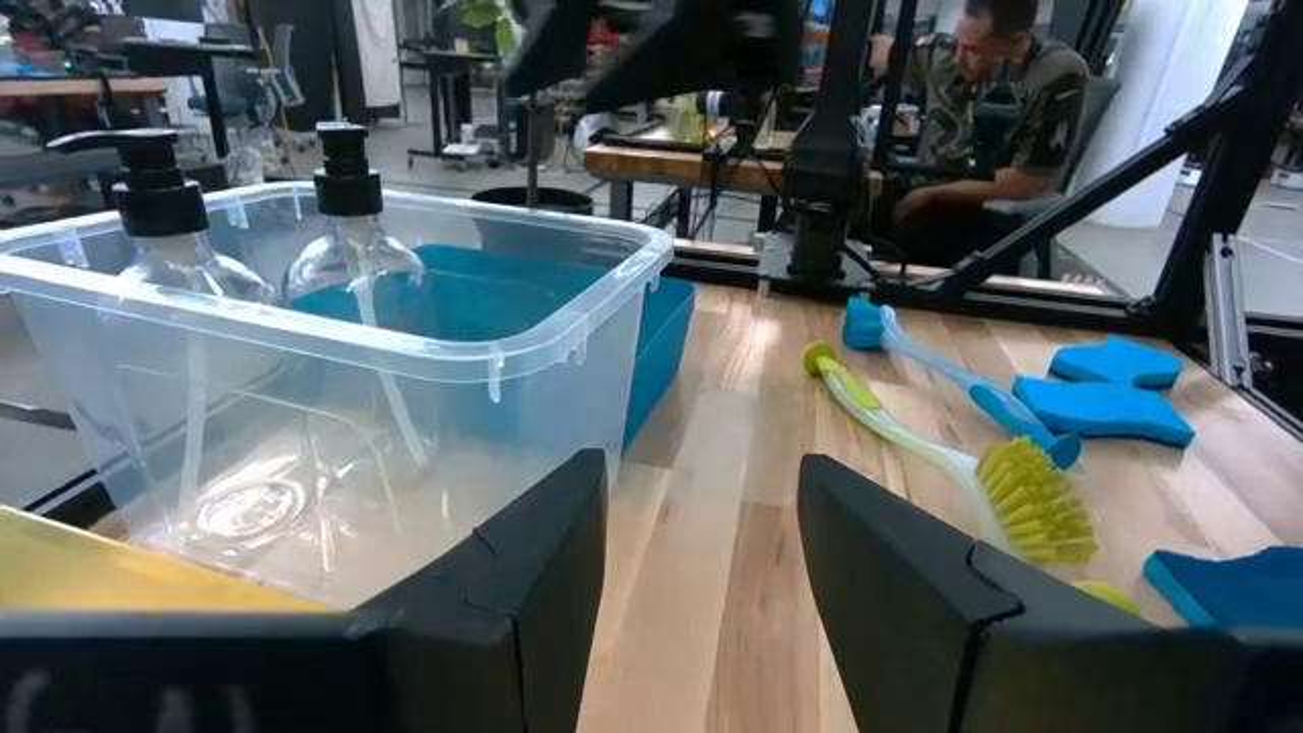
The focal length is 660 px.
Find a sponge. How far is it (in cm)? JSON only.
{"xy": [1088, 408], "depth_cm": 49.3}
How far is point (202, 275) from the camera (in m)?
0.274
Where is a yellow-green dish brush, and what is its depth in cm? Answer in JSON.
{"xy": [1033, 518], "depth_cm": 33.8}
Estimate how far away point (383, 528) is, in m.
0.264
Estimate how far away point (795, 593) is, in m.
0.305
